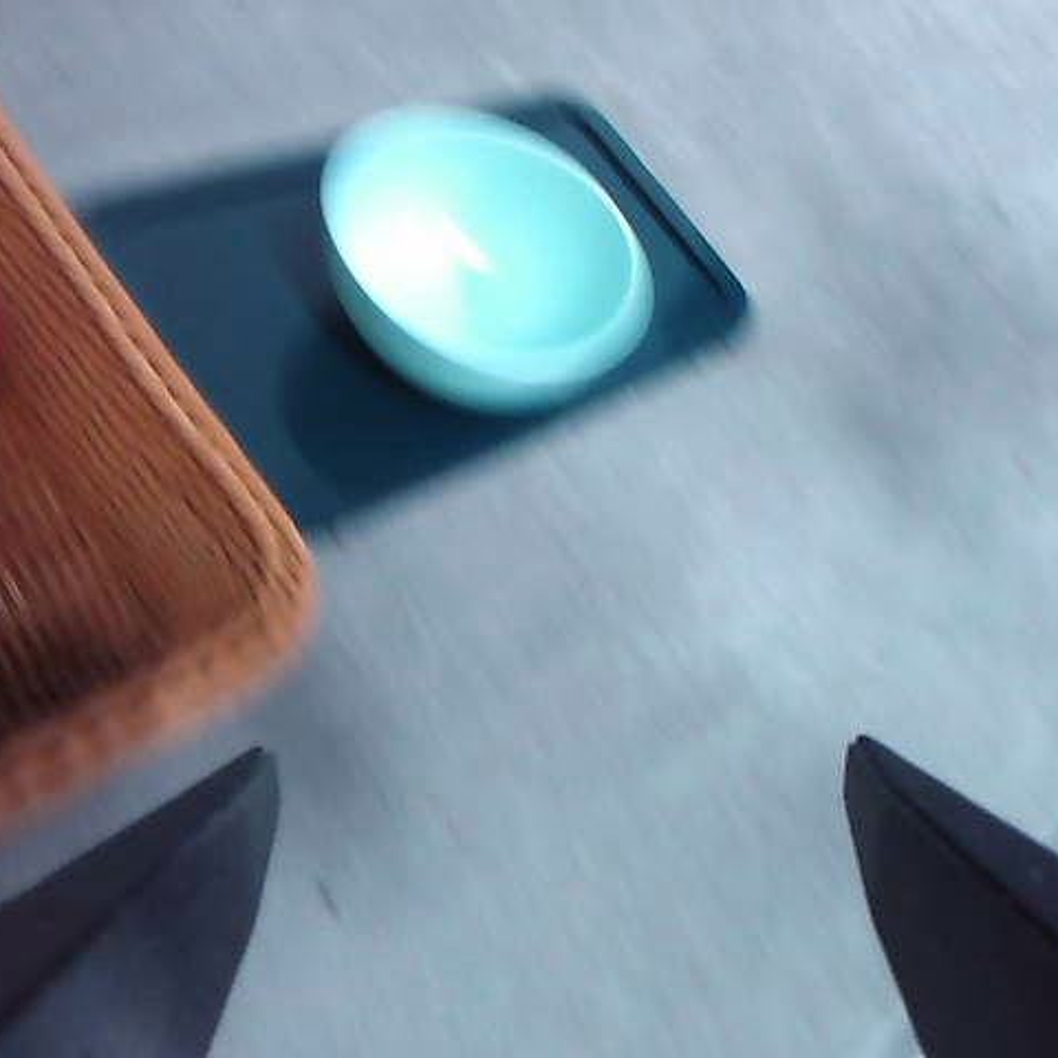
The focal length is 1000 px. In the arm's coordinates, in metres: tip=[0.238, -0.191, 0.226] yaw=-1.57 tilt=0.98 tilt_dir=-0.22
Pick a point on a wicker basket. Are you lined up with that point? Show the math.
Wicker basket: pixel (144, 578)
Spot straight below the gripper: (349, 1019)
Error right in the picture ≈ -0.079 m
Error up in the picture ≈ 0.115 m
Picture right, in the arm's axes = (cos(yaw), sin(yaw)) = (cos(-1.57), sin(-1.57)) = (0.001, -1.000)
Picture up, in the arm's axes = (-sin(yaw), cos(yaw)) = (1.000, 0.001)
Move = error right × picture right + error up × picture up = -0.079 × (0.001, -1.000) + 0.115 × (1.000, 0.001) = (0.115, 0.079) m
Goal = tip + move = (0.238, -0.191) + (0.115, 0.079) = (0.353, -0.112) m
Length of the move = √(0.115² + 0.079²) = 0.140 m
Lined up (within 0.02 m)? 0.140 ≥ 0.02, so no
